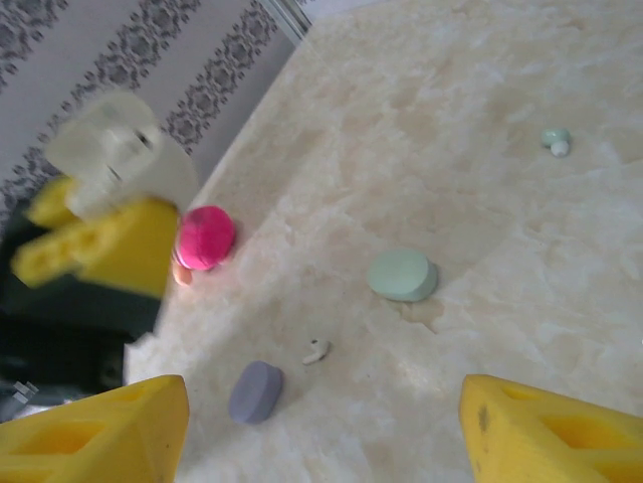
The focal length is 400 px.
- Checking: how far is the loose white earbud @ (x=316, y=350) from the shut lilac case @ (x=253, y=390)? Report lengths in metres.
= 0.070
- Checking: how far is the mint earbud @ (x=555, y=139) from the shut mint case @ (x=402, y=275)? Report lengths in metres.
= 0.165
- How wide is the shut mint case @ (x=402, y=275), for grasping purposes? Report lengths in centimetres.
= 6.0
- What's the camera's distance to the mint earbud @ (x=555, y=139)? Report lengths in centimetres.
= 31.6
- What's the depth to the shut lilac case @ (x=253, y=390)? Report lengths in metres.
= 0.366
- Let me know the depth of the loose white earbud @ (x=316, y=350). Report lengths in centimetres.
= 36.8
